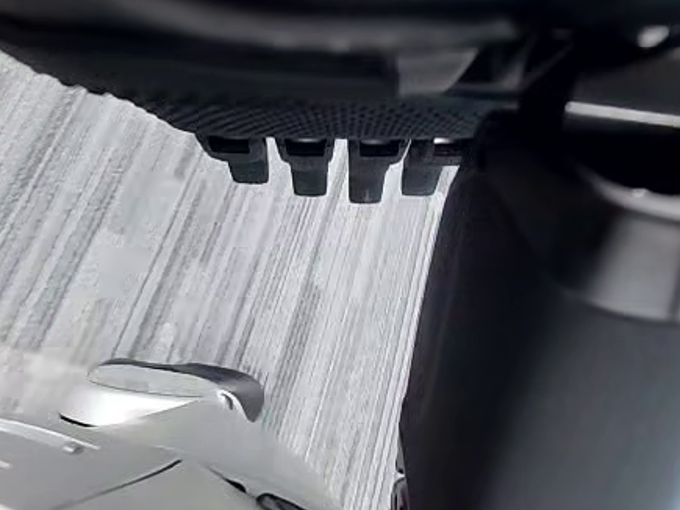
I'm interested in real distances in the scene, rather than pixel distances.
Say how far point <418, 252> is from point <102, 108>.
51.8 centimetres
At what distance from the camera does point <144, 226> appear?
60.2 centimetres
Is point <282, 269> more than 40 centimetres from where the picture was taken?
Yes
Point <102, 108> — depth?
60.5 centimetres
